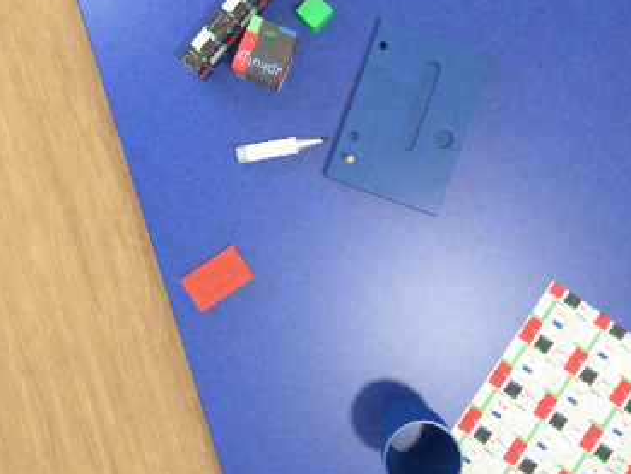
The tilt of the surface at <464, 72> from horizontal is 0 deg.
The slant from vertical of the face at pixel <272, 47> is 90 deg.
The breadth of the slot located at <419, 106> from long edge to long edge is 0.018 m.
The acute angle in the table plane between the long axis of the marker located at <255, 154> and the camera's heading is 84 deg.
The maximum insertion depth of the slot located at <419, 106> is 0.008 m.
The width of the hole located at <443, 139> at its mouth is 0.021 m.
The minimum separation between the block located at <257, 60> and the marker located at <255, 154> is 0.054 m.
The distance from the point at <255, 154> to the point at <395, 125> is 0.160 m.
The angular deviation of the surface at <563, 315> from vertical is 90 deg.
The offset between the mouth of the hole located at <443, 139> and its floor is 0.009 m.
